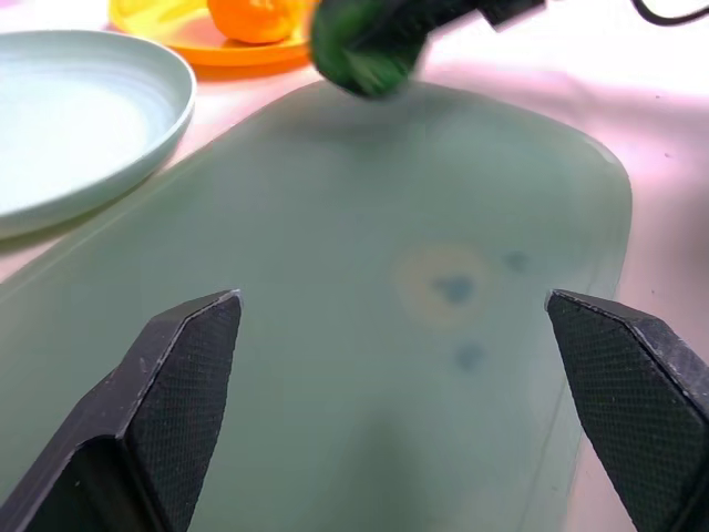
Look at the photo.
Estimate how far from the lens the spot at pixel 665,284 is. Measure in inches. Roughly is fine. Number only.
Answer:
7
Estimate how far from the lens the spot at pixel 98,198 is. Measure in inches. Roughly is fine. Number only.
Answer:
8
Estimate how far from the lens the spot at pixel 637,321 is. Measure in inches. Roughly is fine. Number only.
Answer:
3
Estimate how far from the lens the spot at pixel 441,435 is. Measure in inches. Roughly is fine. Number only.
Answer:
5
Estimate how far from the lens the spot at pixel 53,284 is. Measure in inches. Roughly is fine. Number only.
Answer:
7
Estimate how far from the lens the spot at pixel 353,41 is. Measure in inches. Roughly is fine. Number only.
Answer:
8
